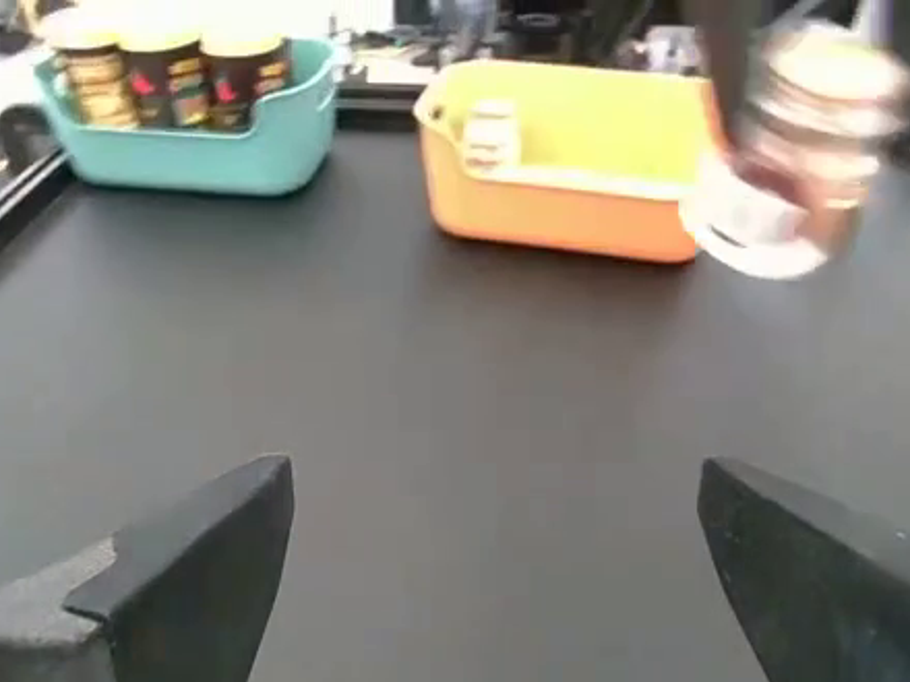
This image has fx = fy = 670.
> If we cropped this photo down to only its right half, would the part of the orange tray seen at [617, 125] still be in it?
yes
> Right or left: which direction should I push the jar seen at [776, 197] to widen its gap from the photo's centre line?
right
